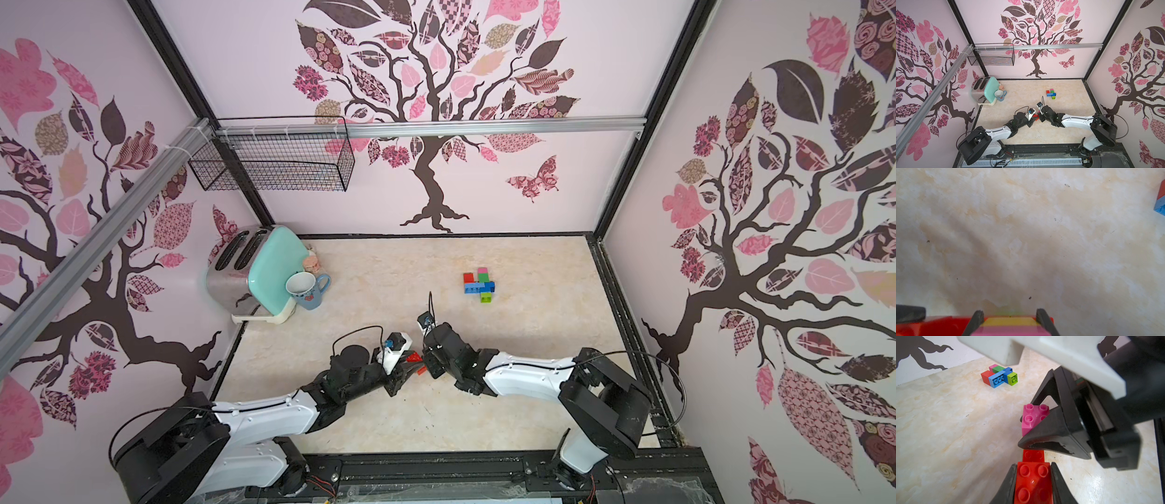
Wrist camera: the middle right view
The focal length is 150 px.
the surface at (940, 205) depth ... 19cm.
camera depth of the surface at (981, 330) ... 7cm.
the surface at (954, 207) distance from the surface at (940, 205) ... 2cm.
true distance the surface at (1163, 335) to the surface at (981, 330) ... 21cm.
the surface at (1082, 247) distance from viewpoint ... 21cm.
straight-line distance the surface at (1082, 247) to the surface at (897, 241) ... 23cm.
